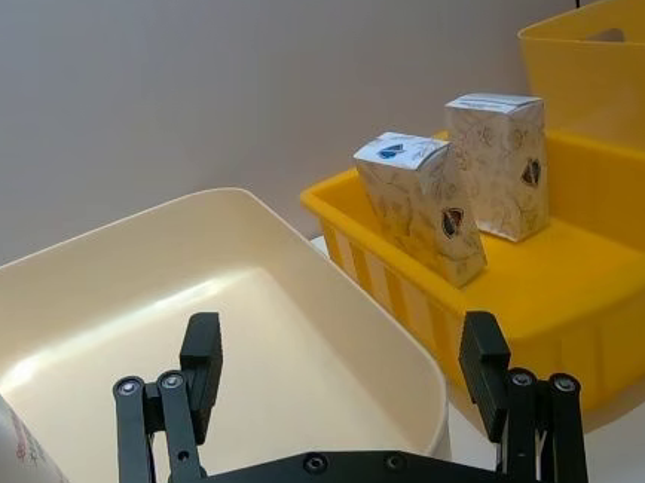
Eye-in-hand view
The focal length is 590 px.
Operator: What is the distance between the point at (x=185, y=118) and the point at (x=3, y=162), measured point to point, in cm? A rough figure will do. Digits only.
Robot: 13
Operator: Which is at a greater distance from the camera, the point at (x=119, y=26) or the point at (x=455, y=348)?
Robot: point at (x=119, y=26)
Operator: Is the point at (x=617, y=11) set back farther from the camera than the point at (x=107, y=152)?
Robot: yes
